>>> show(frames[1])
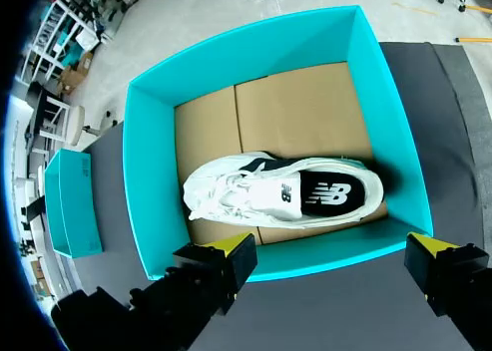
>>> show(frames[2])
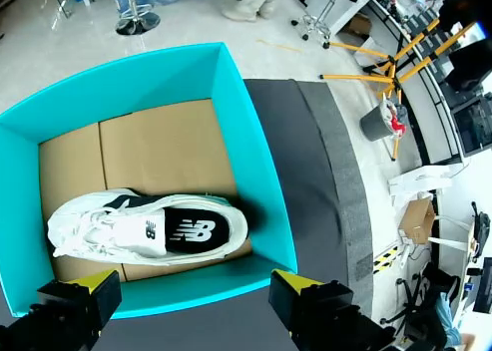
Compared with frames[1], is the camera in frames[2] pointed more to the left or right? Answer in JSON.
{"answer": "right"}
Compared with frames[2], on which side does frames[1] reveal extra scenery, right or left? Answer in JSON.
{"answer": "left"}
